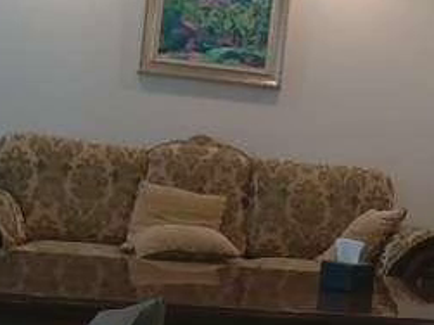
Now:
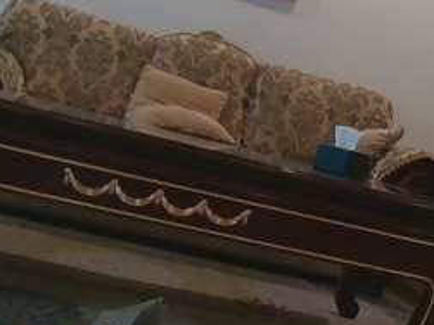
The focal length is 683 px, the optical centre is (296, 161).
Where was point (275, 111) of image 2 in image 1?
[276, 207]
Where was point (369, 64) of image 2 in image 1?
[361, 141]
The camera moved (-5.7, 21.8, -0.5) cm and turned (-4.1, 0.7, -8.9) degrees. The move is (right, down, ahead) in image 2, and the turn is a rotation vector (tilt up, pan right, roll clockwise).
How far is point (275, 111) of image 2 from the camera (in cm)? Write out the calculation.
Same point in image 1: (276, 207)
Lens distortion: small
Corrected for the turn = (276, 207) rotated by (4.1, -0.7, 8.9) degrees = (265, 154)
Shift in y = 154 - 111 = 43 px
Pixels from centre = 154 - 161 = -7 px
Depth = (focal length * move down - pixels from centre * move ahead) / shift = (683 * 21.8 - (-7) * (-0.5)) / 43 = (14889.4 - 3.5) / 43 = 14885.9 / 43 = 346.2 cm
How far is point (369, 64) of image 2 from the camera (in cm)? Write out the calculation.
Same point in image 1: (361, 141)
Lens distortion: small
Corrected for the turn = (361, 141) rotated by (4.1, -0.7, 8.9) degrees = (359, 102)
Shift in y = 102 - 64 = 38 px
Pixels from centre = 102 - 161 = -59 px
Depth = (focal length * move down - pixels from centre * move ahead) / shift = (683 * 21.8 - (-59) * (-0.5)) / 38 = (14889.4 - 29.5) / 38 = 14859.9 / 38 = 391.1 cm
